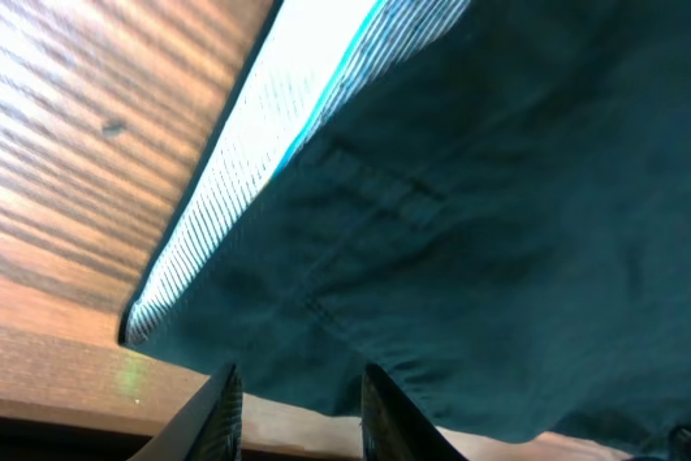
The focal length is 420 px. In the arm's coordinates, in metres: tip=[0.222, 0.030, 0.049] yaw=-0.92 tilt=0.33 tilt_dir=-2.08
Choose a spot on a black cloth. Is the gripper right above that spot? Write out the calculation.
Black cloth: at (474, 248)
Spot straight below the gripper: (278, 203)
Error right in the image ~ 0.081 m
Error up in the image ~ -0.034 m
Image right, in the arm's axes = (cos(yaw), sin(yaw)) = (cos(-0.92), sin(-0.92)) = (0.606, -0.796)
Image up, in the arm's axes = (-sin(yaw), cos(yaw)) = (0.796, 0.606)
Move = error right * image right + error up * image up = 0.081 * (0.606, -0.796) + (-0.034) * (0.796, 0.606) = (0.022, -0.085) m
New position = tip + move = (0.222, 0.030) + (0.022, -0.085) = (0.244, -0.055) m
Length of the move = sqrt(0.022**2 + (-0.085)**2) = 0.088 m
Lined up (within 0.02 m)? 0.088 >= 0.02, so no
